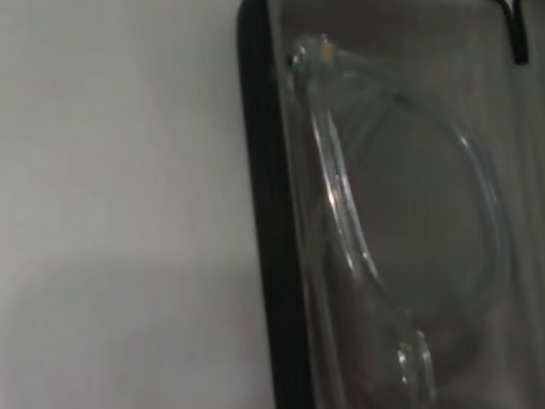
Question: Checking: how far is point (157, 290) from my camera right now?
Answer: 20 centimetres

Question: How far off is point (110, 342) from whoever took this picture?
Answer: 19 centimetres

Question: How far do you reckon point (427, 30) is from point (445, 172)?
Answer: 3 centimetres

